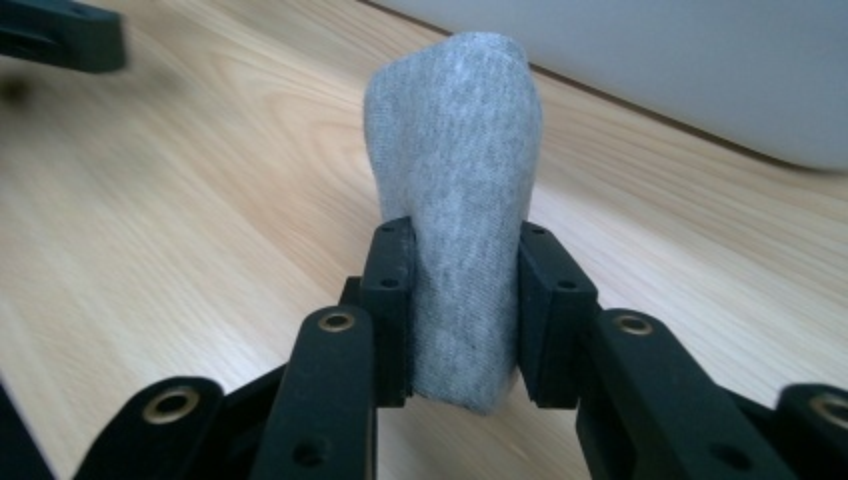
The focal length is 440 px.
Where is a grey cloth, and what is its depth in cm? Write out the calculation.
Pixel: (451, 99)
Endpoints: (438, 44), (504, 394)
Apparent span = √((504 − 438)² + (394 − 44)²) = 356 px
Actual span ≈ 7.0 cm
Distance from the camera = focal length × actual span / apparent span = 440 × 7.0 / 356 = 8.7 cm
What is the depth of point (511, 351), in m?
0.09
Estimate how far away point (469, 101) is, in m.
0.08
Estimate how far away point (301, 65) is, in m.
0.20
